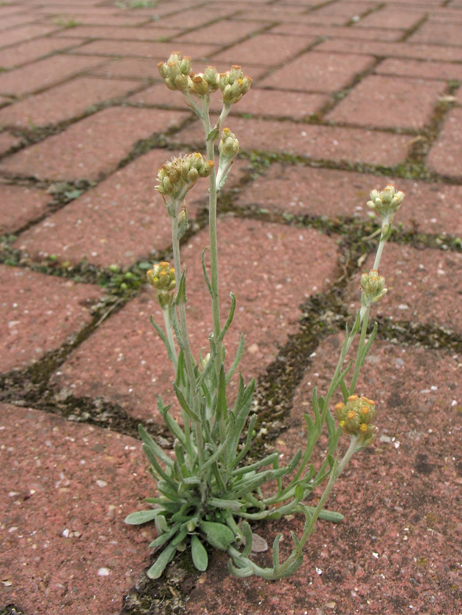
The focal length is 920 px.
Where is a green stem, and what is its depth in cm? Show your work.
Pixel: (185, 338)
Edges: (176, 205), (200, 465)
Apparent size = √((200 − 176)² + (465 − 205)²) = 261 px
True size ≈ 11.2 cm
Depth = focal length × true size ÷ apparent size = 920 × 11.2 ÷ 261 = 39.5 cm
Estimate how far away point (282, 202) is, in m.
0.723
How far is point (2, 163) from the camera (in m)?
0.807
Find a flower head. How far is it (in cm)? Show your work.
Pixel: (182, 175)
Edges: (158, 190), (211, 160)
Apparent size = √((211 − 158)² + (190 − 160)²) = 61 px
True size ≈ 2.4 cm
Depth = focal length × true size ÷ apparent size = 920 × 2.4 ÷ 61 = 36.2 cm
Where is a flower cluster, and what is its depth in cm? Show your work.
Pixel: (204, 79)
Edges: (158, 68), (248, 89)
Apparent size = √((248 − 158)² + (89 − 68)²) = 92 px
True size ≈ 3.7 cm
Depth = focal length × true size ÷ apparent size = 920 × 3.7 ÷ 92 = 37.0 cm
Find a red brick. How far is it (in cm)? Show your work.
Pixel: (258, 313)
Edges: (73, 390), (332, 240)
Apparent size = √((332 − 73)² + (390 − 240)²) = 299 px
True size ≈ 19.2 cm
Depth = focal length × true size ÷ apparent size = 920 × 19.2 ÷ 299 = 59.1 cm
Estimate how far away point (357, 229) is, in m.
0.689
